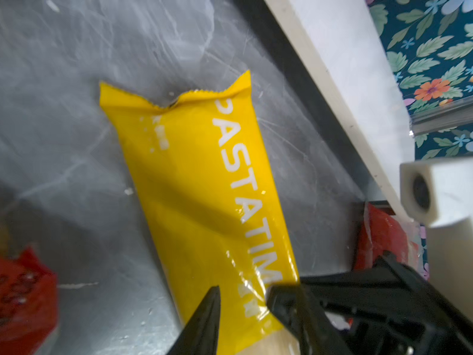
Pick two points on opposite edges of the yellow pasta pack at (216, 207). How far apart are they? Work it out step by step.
Actual size ~ 7.8 cm
Endpoints: (148, 224), (276, 193)
Size in the image = sqrt((276 - 148)**2 + (224 - 193)**2) = 132 px
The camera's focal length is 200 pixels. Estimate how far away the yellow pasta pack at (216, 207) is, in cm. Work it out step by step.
Depth = focal length * actual size / size in the image = 200 * 7.8 / 132 = 11.8 cm
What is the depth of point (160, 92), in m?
0.146
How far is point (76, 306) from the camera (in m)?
0.104
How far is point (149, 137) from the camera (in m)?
0.112
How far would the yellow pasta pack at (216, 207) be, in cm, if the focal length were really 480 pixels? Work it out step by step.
Depth = focal length * actual size / size in the image = 480 * 7.8 / 132 = 28.4 cm
